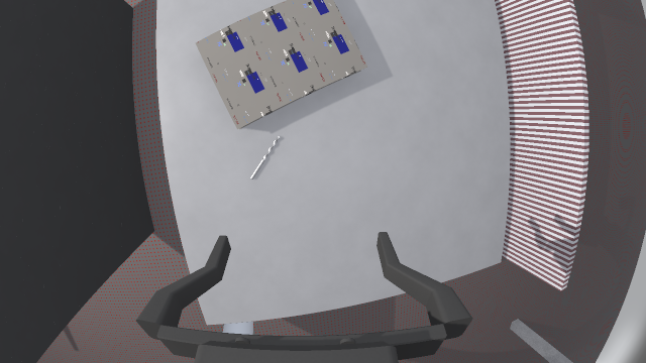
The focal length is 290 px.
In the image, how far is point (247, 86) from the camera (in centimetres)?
35.9

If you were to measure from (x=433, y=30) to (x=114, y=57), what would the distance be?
0.961 m

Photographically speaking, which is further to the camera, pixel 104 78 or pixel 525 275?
pixel 525 275

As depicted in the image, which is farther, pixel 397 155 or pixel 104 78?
pixel 104 78

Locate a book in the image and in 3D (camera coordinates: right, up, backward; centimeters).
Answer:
[280,56], at (-5.8, 16.8, -36.0)

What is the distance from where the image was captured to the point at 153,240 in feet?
3.313

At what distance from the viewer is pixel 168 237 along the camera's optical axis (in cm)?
101.9

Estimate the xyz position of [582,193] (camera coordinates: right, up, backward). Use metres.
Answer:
(0.460, -0.021, -0.361)

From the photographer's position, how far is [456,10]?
422 mm

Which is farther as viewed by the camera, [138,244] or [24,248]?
[138,244]

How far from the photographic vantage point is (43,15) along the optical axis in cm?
35.0

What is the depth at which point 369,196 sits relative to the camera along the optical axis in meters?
0.453

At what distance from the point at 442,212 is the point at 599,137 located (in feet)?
6.903

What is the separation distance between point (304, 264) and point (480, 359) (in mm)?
1934

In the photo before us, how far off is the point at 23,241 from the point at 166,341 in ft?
1.874

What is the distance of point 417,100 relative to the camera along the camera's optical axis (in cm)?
43.9

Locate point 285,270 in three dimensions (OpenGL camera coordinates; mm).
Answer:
(-62, -146, -451)

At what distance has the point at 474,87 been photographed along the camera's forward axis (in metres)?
0.455
